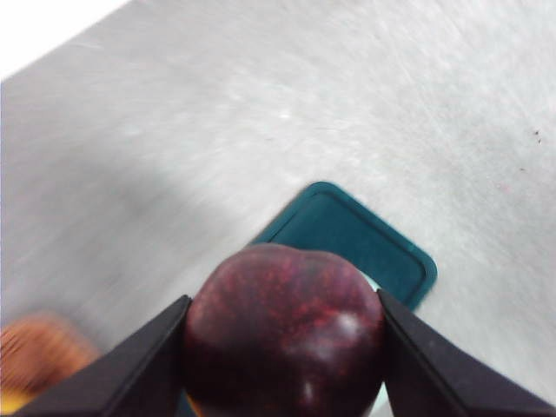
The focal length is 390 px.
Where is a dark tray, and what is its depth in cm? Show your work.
Position in the image: (347, 229)
Endpoints: (282, 210), (437, 273)
Apparent span = √((437 - 282)² + (273 - 210)²) = 167 px
Physical span ≈ 16.7 cm
Depth = focal length · physical span / apparent span = 390 · 16.7 / 167 = 39.0 cm
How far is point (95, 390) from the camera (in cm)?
7.4
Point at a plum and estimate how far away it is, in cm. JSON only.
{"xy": [286, 334], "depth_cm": 8.8}
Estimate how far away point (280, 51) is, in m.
0.51
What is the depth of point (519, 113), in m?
0.49
